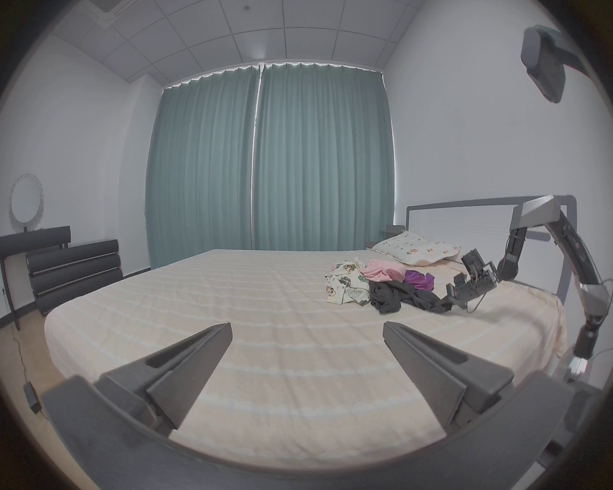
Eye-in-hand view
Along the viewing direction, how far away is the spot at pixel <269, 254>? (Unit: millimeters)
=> Close to 1364 millimeters.
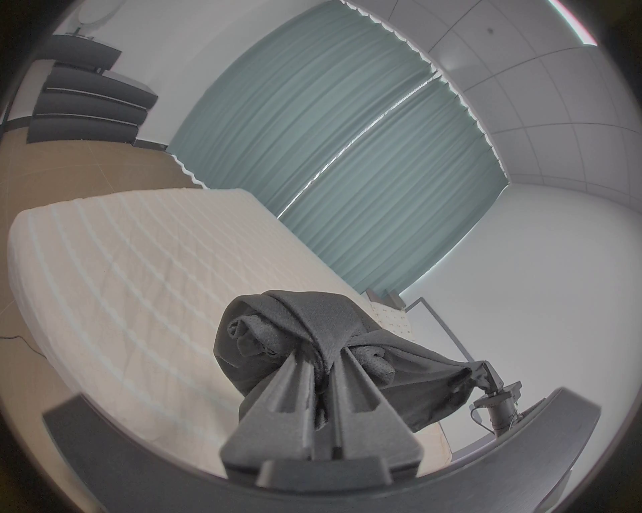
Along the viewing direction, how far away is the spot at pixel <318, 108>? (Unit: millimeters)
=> Close to 1383 millimeters.
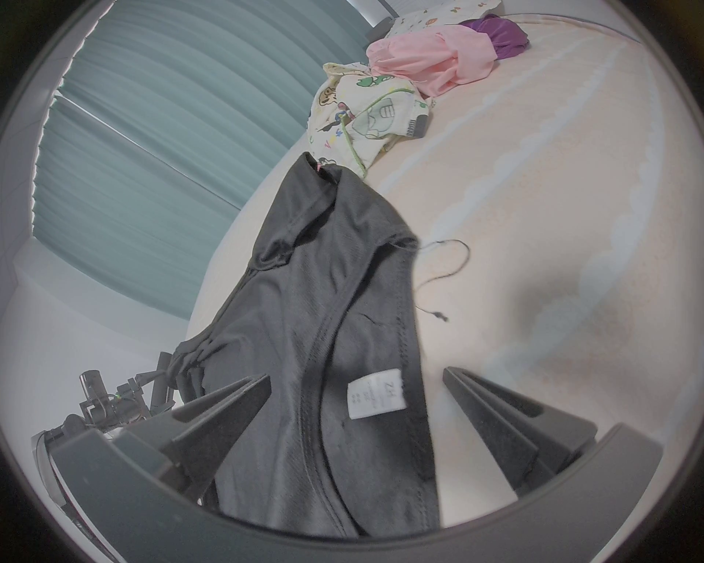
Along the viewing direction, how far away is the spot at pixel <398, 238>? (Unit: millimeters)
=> Close to 107 millimeters.
